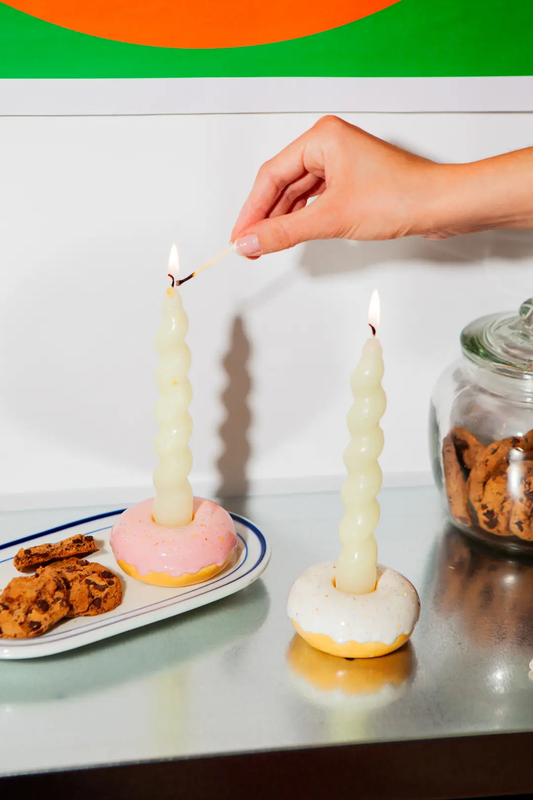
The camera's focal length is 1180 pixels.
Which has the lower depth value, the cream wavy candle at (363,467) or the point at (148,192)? The cream wavy candle at (363,467) is closest.
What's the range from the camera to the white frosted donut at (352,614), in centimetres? 81.6 cm, roughly.
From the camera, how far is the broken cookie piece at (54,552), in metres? I'd estimate 0.907 m.
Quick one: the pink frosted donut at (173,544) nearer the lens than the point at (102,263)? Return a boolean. True
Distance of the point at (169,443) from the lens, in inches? Around 35.0 in.
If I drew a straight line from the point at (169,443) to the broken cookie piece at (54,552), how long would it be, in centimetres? It's about 12.5 cm.
